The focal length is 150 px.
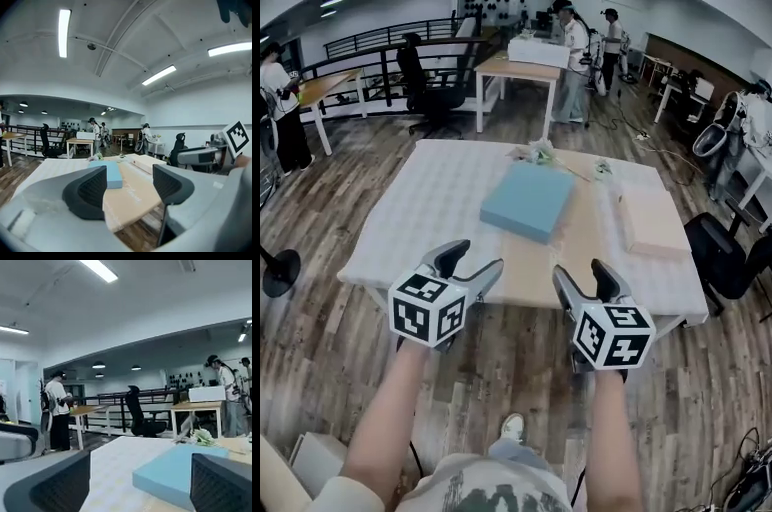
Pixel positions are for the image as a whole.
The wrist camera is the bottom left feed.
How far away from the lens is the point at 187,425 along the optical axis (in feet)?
11.29

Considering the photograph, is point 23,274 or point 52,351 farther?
point 52,351

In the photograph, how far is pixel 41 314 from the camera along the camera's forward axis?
431.1 cm

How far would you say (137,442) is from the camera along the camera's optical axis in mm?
975

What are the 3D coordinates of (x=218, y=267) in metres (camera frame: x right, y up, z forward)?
(1.735, 2.266, 2.199)

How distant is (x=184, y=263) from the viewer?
237.8cm

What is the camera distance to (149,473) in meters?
0.47

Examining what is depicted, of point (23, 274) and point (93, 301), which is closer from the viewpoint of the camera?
point (23, 274)

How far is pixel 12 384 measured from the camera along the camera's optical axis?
445.6 centimetres

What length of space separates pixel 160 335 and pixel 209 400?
5.082 ft

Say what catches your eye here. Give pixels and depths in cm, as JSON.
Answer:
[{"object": "blue block", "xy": [171, 475], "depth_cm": 43.4}]

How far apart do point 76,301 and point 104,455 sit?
424.5 cm

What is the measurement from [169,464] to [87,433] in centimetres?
382.0

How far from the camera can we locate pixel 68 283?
3131 millimetres

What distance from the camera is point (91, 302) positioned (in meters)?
3.91

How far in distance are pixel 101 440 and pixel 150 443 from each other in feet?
8.54

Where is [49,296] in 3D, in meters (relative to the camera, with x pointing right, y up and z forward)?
(-2.047, 2.288, 3.506)
